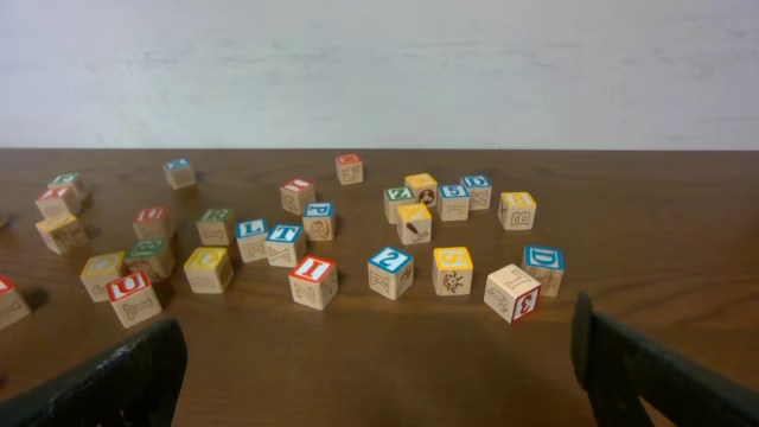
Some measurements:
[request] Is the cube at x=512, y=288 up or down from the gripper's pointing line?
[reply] Down.
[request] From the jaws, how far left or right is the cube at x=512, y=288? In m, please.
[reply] 0.104 metres to the right.
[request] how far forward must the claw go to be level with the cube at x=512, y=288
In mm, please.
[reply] 174 millimetres.
